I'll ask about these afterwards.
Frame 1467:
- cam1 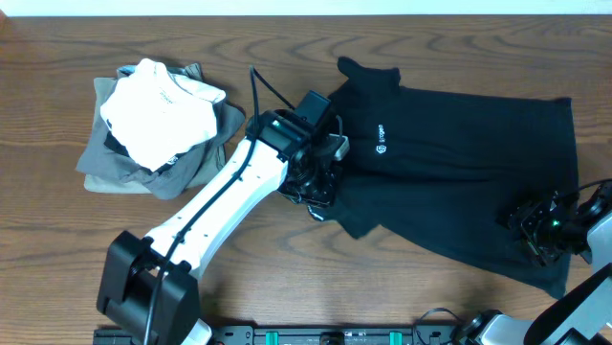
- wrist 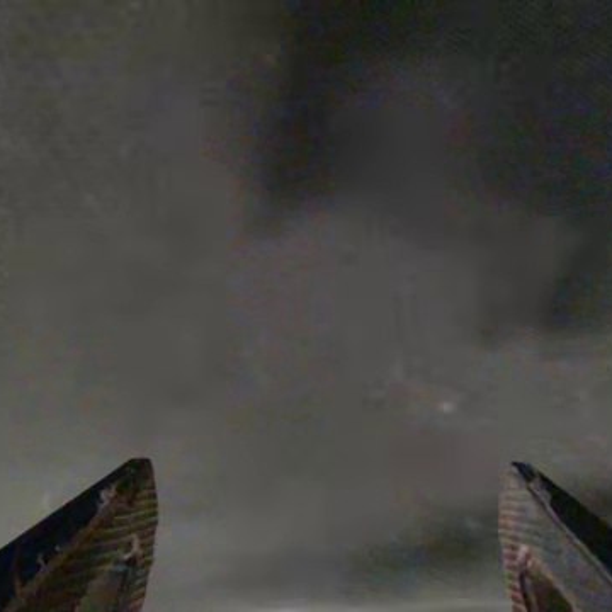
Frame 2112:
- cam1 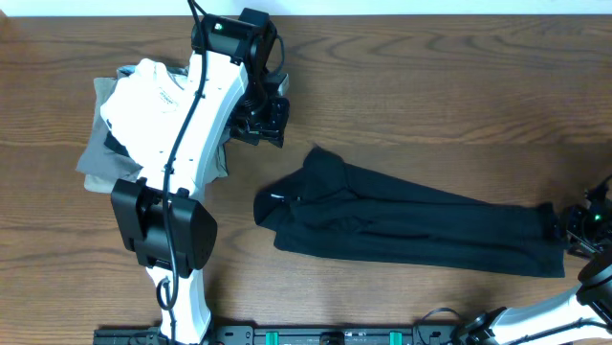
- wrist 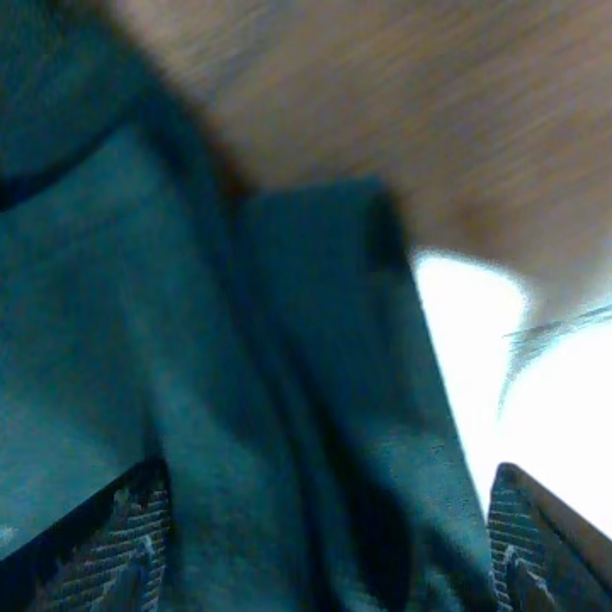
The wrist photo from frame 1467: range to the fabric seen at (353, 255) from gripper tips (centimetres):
5
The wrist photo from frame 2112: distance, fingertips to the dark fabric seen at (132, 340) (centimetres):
4
